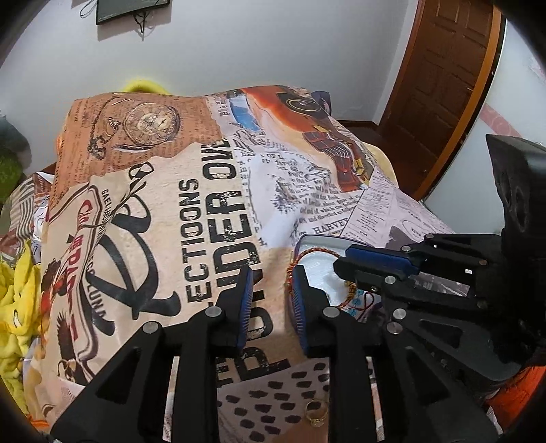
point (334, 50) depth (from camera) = 111 cm
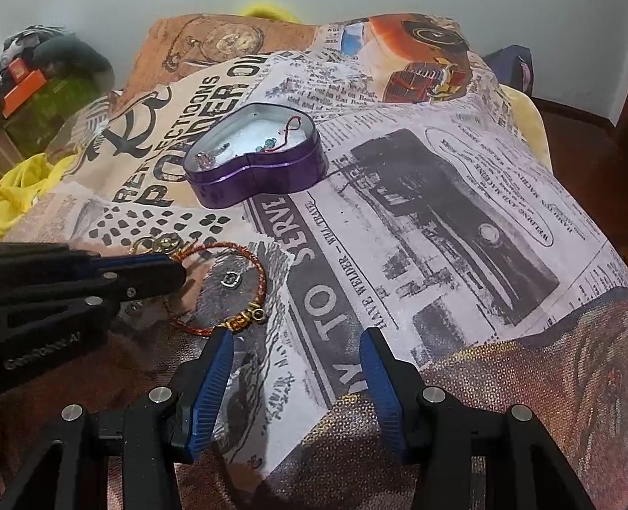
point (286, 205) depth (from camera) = 20 cm
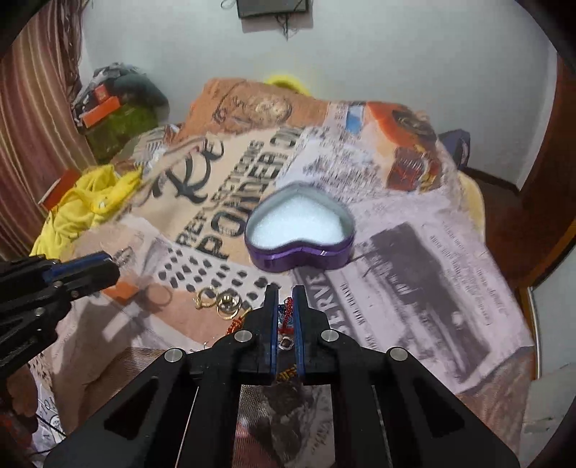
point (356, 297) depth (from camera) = 17 cm
